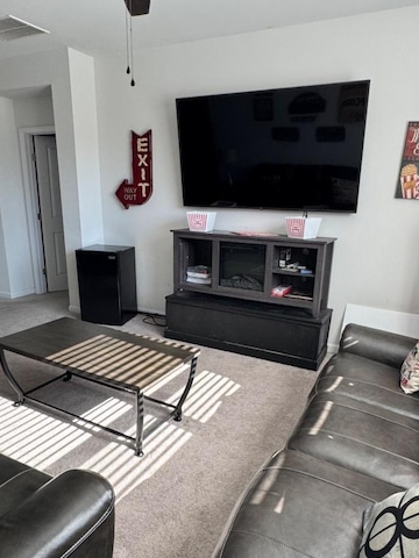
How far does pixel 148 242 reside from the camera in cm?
432

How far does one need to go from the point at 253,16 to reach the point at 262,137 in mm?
832

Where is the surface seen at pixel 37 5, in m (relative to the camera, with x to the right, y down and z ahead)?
(-1.21, -1.92, 3.11)

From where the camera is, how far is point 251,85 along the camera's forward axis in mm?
3564

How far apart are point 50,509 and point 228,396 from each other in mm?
1813

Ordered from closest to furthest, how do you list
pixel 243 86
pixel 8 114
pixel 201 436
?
pixel 201 436, pixel 243 86, pixel 8 114

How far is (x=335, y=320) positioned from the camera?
11.5 ft

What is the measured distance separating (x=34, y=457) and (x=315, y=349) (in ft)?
6.80

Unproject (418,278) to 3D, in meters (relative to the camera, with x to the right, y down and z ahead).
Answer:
(1.62, 0.01, 3.15)

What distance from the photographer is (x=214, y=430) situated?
91.1 inches

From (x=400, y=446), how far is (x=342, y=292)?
2.05 metres

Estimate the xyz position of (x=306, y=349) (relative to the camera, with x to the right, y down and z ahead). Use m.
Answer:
(0.77, 0.57, 3.15)

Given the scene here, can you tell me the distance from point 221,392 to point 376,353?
3.50 feet

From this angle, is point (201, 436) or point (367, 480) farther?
point (201, 436)

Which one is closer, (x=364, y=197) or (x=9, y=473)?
(x=9, y=473)

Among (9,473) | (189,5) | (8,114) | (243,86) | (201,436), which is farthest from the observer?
(8,114)

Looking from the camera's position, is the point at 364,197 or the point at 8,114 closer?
the point at 364,197

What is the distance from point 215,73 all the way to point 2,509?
11.8 feet

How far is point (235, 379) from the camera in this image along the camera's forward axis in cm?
296

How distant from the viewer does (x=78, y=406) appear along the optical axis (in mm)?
2576

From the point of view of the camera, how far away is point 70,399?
2661mm

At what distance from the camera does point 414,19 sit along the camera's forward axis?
2.96 m

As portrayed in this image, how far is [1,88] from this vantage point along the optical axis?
4.54 meters
